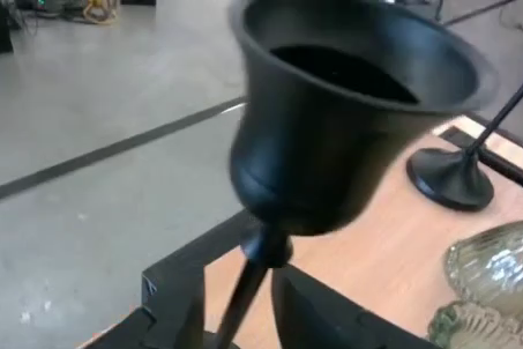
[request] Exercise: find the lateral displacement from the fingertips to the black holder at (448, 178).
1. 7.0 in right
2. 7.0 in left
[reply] 1.
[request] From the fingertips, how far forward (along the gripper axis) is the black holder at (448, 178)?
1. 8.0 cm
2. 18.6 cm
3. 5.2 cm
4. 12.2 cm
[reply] 2.
